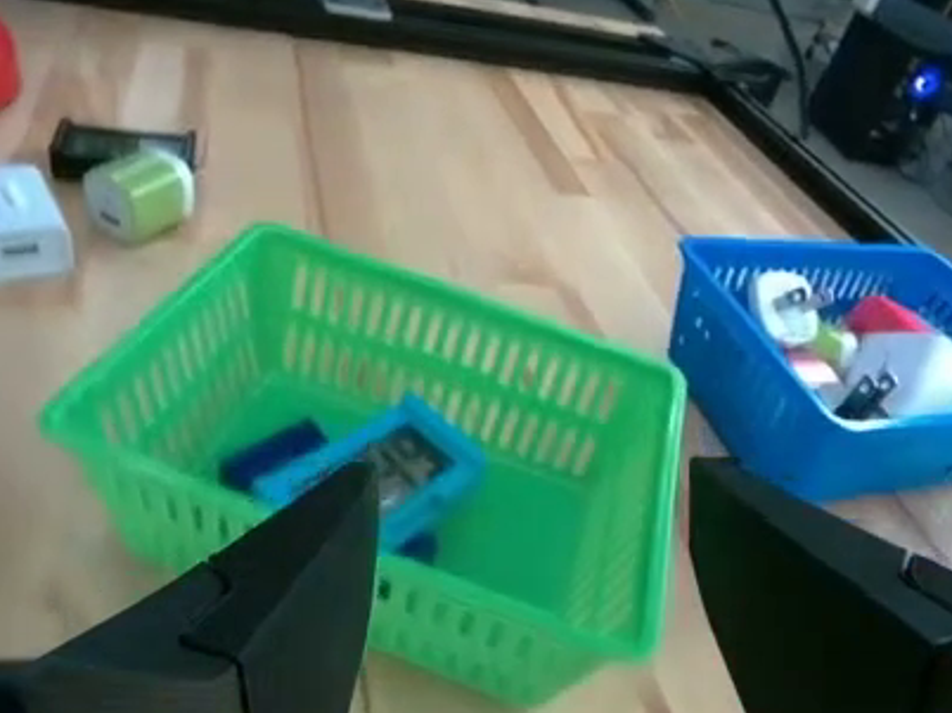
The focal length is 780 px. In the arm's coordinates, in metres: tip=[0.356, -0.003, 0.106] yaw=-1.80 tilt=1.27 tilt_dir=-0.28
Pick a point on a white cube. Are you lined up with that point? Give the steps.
White cube: at (10, 221)
Spot straight below the gripper: below the image
Error right in the image ≈ -0.175 m
Error up in the image ≈ 0.185 m
Image right, in the arm's axes = (cos(yaw), sin(yaw)) = (cos(-1.80), sin(-1.80)) = (-0.227, -0.974)
Image up, in the arm's axes = (-sin(yaw), cos(yaw)) = (0.974, -0.227)
Move = error right × image right + error up × image up = -0.175 × (-0.227, -0.974) + 0.185 × (0.974, -0.227) = (0.220, 0.128) m
Target = tip + move = (0.356, -0.003) + (0.220, 0.128) = (0.576, 0.125) m
Distance to move = √(0.220² + 0.128²) = 0.255 m
Lined up (within 0.02 m)? 0.255 ≥ 0.02, so no
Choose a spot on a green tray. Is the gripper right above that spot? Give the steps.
Green tray: at (304, 330)
Spot straight below the gripper: below the image
Error right in the image ≈ -0.059 m
Error up in the image ≈ 0.152 m
Image right, in the arm's axes = (cos(yaw), sin(yaw)) = (cos(-1.80), sin(-1.80)) = (-0.227, -0.974)
Image up, in the arm's axes = (-sin(yaw), cos(yaw)) = (0.974, -0.227)
Move = error right × image right + error up × image up = -0.059 × (-0.227, -0.974) + 0.152 × (0.974, -0.227) = (0.161, 0.023) m
Target = tip + move = (0.356, -0.003) + (0.161, 0.023) = (0.517, 0.020) m
Distance to move = √(0.161² + 0.023²) = 0.163 m
Lined up (within 0.02 m)? 0.163 ≥ 0.02, so no
